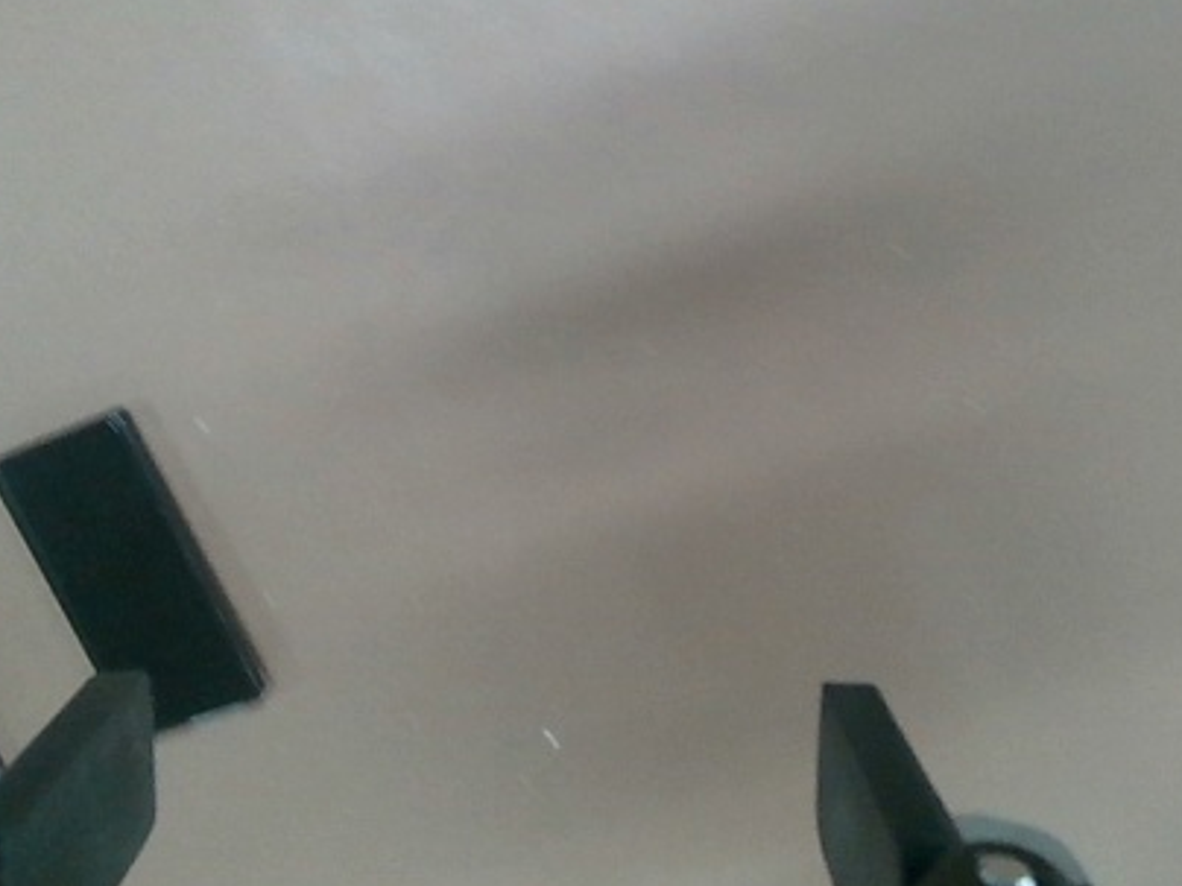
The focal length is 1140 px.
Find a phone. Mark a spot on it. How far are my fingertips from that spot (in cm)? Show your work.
Where the fingertips would meet: pixel (497, 708), depth ≈ 16.4 cm
Phone: pixel (86, 495), depth ≈ 52.6 cm
Ahead = object depth − fingertip depth = 52.6 − 16.4 = 36.2 cm
Right of the fingertips ≈ -21.6 cm
Down from the fingertips ≈ 3.3 cm
Distance = √(ahead² + right² + down²) = √(36.2² + (-21.6)² + 3.3²) = 42.3 cm
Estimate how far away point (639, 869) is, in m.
0.562
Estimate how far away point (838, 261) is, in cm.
49.0
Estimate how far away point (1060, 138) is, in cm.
47.4
